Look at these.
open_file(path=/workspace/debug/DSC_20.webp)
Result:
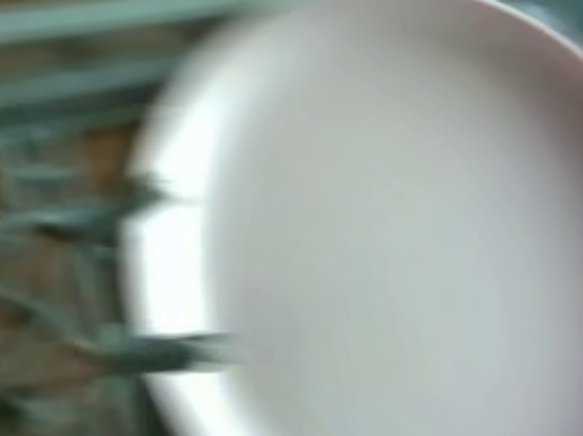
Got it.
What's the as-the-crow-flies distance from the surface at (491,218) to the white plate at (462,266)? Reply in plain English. Around 0.023 metres, point to point.
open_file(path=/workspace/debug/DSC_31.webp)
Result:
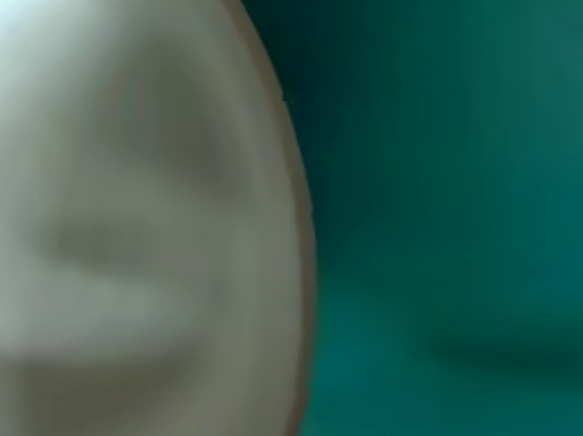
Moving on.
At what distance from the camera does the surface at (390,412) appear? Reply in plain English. Around 0.130 metres.
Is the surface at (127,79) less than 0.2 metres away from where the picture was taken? Yes.
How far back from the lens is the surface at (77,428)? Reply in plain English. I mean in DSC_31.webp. Somewhere near 0.117 metres.
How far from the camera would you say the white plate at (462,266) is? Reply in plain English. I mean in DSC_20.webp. The white plate at (462,266) sits about 0.325 metres away.
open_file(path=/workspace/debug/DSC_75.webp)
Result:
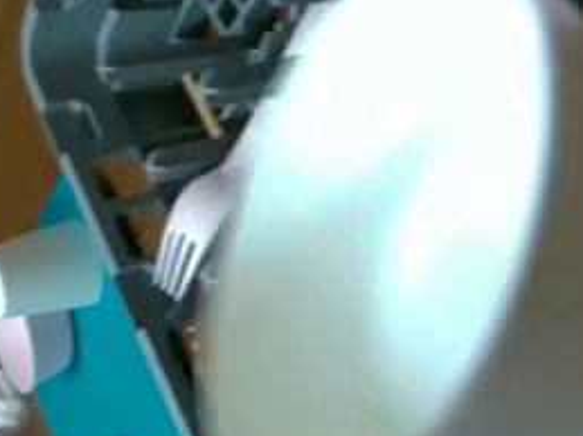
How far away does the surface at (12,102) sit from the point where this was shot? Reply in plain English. It's about 0.644 metres away.
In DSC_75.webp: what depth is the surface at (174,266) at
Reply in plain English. Roughly 0.296 metres.
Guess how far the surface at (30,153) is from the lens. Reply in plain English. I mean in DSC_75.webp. I'd estimate 0.634 metres.
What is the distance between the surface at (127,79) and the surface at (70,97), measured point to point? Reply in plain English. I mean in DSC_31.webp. Straight line: 0.010 metres.
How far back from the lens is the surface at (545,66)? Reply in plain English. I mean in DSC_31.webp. About 0.119 metres.
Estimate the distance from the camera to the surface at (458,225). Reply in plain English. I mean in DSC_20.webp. Roughly 0.324 metres.
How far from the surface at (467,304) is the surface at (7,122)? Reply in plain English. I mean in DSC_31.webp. Approximately 0.080 metres.
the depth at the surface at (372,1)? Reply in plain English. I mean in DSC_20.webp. 0.281 metres from the camera.
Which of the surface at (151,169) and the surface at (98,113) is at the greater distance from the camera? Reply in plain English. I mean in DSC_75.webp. Looks like the surface at (98,113).
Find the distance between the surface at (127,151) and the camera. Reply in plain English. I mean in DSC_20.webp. Estimated at 0.316 metres.
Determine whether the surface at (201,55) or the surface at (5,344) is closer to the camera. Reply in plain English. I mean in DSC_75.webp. Pretty sure it's the surface at (201,55).
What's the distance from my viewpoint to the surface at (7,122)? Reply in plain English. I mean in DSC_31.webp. The surface at (7,122) sits about 0.113 metres away.
